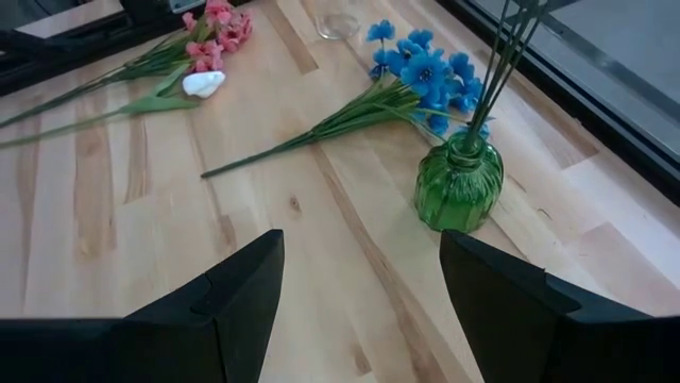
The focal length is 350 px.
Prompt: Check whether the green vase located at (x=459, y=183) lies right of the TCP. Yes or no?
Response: Yes

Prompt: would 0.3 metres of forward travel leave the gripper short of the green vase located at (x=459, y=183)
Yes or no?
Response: No

